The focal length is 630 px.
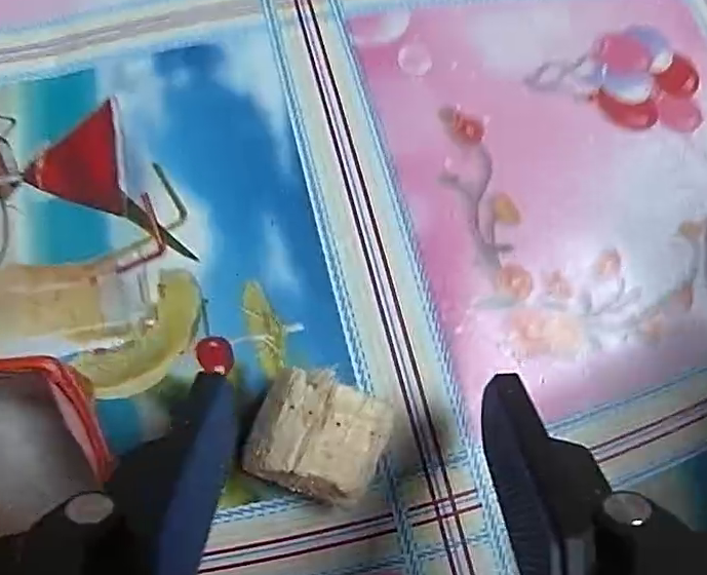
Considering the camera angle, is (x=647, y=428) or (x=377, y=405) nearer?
(x=377, y=405)

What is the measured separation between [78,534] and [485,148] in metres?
0.131

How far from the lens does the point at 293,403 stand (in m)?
0.117

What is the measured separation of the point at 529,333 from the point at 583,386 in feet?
0.062

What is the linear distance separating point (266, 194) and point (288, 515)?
75 millimetres

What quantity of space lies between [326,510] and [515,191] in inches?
3.56

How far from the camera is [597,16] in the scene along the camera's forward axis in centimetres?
17.7

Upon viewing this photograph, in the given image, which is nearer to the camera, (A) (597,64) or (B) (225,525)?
(B) (225,525)

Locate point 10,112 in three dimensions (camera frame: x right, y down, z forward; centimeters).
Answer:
(-9.4, -4.6, 15.0)

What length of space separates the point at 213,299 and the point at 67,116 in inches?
2.58

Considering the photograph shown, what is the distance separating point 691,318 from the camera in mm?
152

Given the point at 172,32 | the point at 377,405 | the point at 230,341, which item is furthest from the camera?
the point at 172,32

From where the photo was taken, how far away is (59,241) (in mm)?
143

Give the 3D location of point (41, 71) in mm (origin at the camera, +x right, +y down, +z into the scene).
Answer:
(-88, -59, 155)

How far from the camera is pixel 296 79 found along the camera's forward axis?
16.1cm

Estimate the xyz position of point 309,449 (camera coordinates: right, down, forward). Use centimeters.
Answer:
(-0.8, 3.0, 11.4)

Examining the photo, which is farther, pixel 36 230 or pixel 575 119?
pixel 575 119

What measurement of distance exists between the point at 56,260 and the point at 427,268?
9.0cm

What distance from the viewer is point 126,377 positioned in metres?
0.137

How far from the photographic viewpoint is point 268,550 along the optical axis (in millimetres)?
129

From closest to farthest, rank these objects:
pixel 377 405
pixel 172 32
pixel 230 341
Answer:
pixel 377 405 → pixel 230 341 → pixel 172 32

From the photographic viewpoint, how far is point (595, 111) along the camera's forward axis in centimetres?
16.6

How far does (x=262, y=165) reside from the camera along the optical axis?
0.501 ft
